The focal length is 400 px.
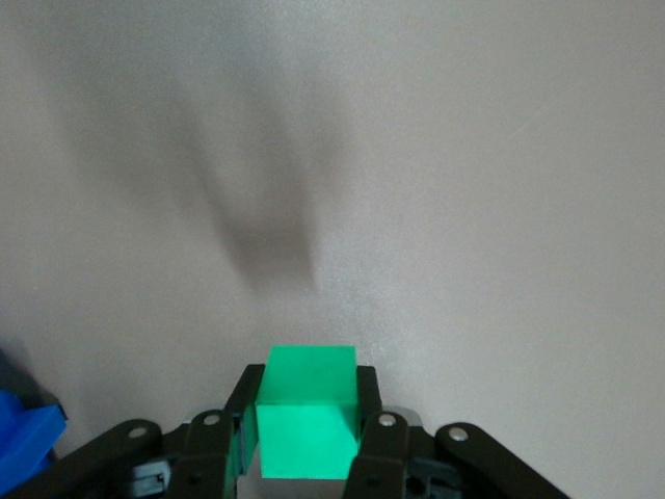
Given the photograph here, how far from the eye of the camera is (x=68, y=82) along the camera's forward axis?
0.197m

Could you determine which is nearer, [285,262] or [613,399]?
[285,262]

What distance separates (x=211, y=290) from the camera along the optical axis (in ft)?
0.777

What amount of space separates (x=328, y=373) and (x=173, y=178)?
13.9 centimetres

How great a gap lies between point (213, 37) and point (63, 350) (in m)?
0.200

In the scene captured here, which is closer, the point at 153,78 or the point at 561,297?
the point at 153,78

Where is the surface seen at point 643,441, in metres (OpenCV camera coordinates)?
(0.228, 0.139, 0.297)

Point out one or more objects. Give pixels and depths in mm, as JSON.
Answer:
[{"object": "green cube", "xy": [307, 421], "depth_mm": 129}]

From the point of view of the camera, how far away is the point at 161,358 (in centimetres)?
24.8

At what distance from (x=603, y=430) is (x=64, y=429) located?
1.202ft

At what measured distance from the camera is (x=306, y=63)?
202mm

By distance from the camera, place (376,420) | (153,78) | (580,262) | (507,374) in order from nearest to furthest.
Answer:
(376,420) < (153,78) < (580,262) < (507,374)

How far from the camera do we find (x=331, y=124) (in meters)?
0.212

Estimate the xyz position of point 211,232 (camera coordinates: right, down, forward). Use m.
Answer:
(-0.070, -0.012, 0.226)

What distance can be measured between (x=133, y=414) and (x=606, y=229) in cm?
31.9

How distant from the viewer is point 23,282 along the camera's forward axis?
8.92 inches

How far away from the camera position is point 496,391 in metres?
0.275

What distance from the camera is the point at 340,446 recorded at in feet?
0.431
